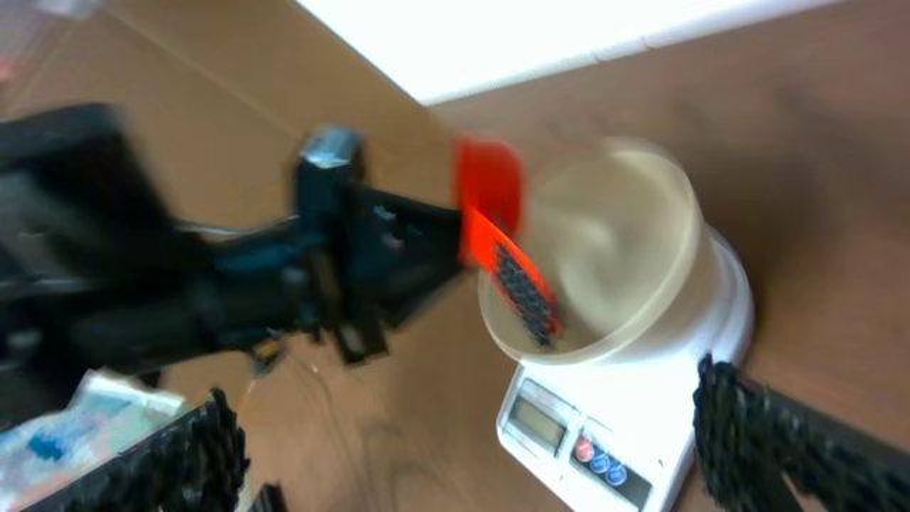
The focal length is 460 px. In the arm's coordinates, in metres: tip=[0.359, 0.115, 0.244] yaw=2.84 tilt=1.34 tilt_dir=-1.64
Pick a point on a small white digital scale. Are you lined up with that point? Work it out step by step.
Small white digital scale: pixel (595, 428)
Where the gripper would land if lowered vertically: below the picture
Error right in the picture ≈ -0.085 m
Error up in the picture ≈ 0.111 m
Picture right, in the arm's axes = (cos(yaw), sin(yaw)) = (cos(2.84), sin(2.84)) = (-0.955, 0.297)
Picture up, in the arm's axes = (-sin(yaw), cos(yaw)) = (-0.297, -0.955)
Move = error right × picture right + error up × picture up = -0.085 × (-0.955, 0.297) + 0.111 × (-0.297, -0.955) = (0.048, -0.131) m
Goal = tip + move = (0.359, 0.115) + (0.048, -0.131) = (0.407, -0.016) m
Length of the move = √(0.048² + (-0.131)²) = 0.140 m
Lined up (within 0.02 m)? 0.140 ≥ 0.02, so no
